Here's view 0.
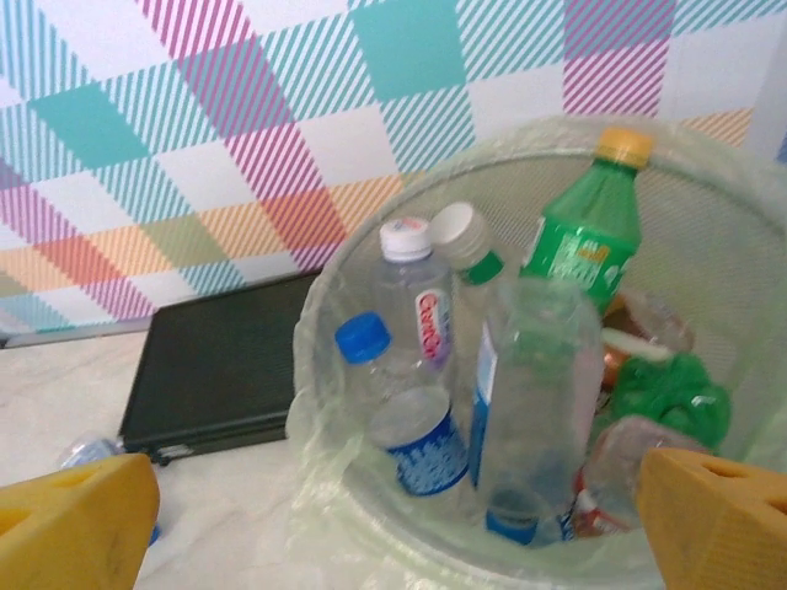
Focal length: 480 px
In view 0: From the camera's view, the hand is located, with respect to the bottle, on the left.
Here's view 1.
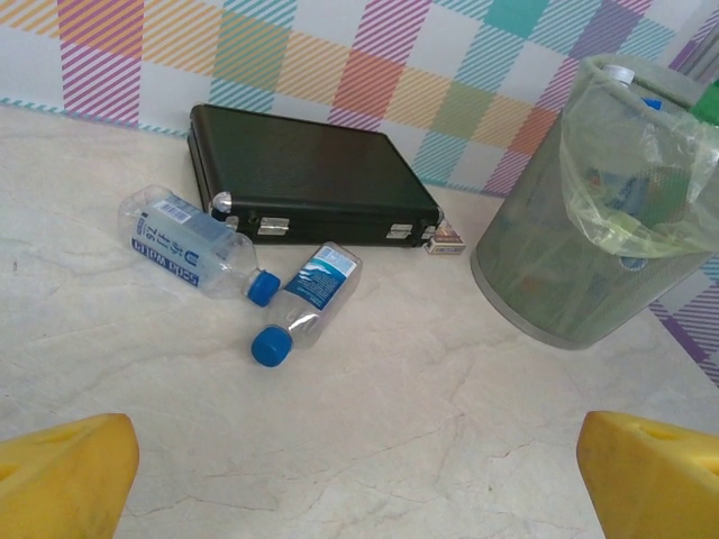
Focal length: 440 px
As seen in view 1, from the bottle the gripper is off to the right.
